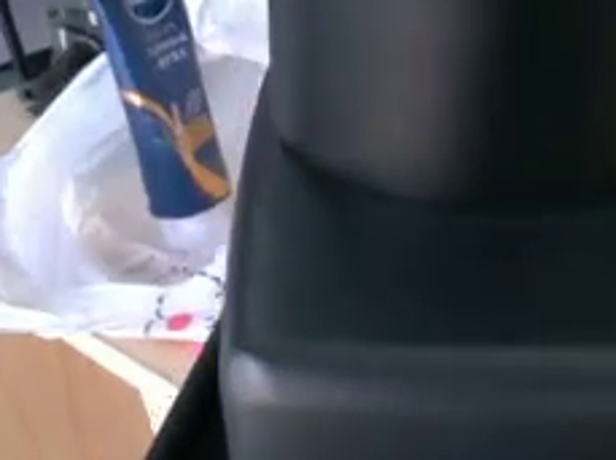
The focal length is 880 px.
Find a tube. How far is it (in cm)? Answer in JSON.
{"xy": [151, 100], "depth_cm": 54.5}
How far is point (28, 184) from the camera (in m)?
0.57
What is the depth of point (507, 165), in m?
0.06
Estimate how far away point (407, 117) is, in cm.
6.1
